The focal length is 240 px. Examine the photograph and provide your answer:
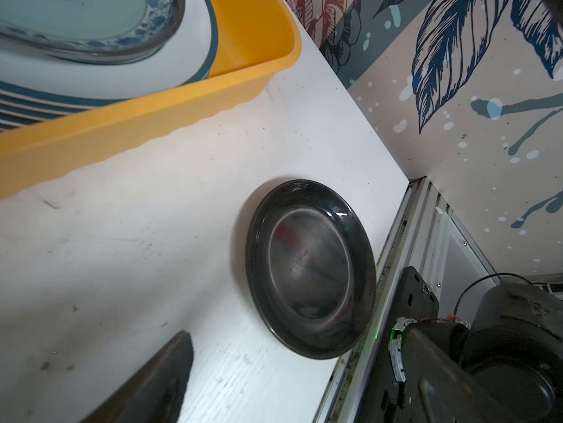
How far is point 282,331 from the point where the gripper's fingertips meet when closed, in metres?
0.090

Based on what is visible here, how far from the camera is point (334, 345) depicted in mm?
200

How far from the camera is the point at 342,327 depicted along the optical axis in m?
0.214

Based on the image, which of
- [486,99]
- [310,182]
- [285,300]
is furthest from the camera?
[486,99]

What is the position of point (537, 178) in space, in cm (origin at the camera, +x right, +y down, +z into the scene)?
(39.9, -4.7, 34.2)

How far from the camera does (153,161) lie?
0.186 m

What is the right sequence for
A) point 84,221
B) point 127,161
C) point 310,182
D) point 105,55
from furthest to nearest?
point 310,182
point 127,161
point 84,221
point 105,55

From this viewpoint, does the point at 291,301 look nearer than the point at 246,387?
No

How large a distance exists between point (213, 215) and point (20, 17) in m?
0.140

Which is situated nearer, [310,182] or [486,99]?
[310,182]

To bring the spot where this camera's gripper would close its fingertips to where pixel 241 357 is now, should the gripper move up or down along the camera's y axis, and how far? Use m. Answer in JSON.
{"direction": "down", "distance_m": 0.050}

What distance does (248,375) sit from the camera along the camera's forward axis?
17.4 cm

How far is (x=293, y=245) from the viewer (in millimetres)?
222

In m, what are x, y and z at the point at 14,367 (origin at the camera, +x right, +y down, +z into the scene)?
(-0.127, 0.070, 0.123)

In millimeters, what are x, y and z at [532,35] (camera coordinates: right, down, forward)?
(308, -201, 266)

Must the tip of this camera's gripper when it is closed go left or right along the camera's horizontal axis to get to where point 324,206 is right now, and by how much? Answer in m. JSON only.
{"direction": "right", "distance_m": 0.040}

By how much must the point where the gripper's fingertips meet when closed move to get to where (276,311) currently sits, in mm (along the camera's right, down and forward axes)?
(-10, 24, 91)

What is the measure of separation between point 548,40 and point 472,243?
0.329 meters

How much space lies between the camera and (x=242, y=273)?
196 mm

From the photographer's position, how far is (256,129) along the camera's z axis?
0.251 meters

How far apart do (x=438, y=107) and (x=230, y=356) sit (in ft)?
1.426

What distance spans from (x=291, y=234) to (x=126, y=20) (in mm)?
185

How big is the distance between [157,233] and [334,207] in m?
0.165

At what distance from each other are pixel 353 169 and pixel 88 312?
296 mm

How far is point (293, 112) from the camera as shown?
0.291 m

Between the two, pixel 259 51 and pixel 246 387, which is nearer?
pixel 246 387
